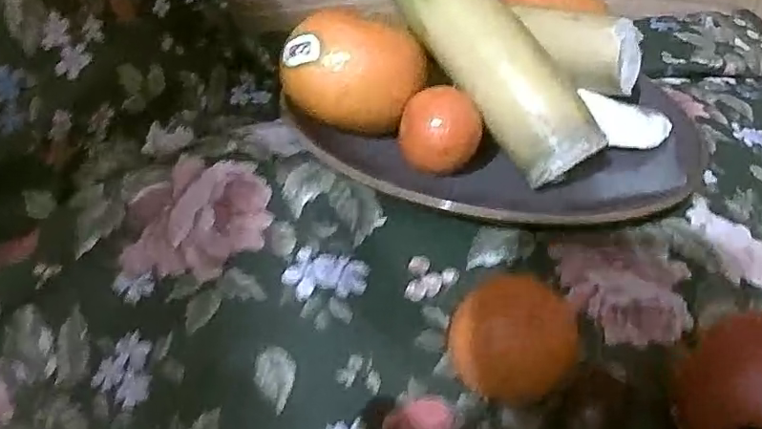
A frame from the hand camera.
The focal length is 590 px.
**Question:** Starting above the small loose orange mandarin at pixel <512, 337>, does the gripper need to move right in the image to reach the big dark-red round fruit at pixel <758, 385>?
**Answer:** yes

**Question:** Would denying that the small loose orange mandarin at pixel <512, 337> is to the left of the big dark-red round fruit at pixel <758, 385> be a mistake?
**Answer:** yes

